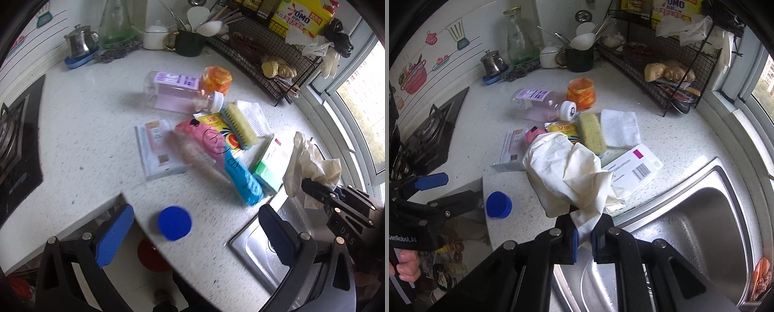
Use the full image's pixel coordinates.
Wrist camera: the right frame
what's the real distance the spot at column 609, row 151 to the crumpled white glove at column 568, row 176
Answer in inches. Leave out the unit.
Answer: 6.1
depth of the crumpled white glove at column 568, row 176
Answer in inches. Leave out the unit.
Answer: 4.0
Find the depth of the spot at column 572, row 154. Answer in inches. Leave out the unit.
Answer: 4.2
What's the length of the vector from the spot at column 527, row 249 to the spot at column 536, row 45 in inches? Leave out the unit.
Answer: 24.1
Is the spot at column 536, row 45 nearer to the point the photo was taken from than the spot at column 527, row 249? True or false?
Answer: False.
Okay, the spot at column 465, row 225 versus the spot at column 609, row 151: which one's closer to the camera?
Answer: spot at column 609, row 151
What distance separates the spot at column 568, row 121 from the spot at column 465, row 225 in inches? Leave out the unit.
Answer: 29.7
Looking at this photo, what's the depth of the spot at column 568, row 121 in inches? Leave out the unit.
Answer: 10.4
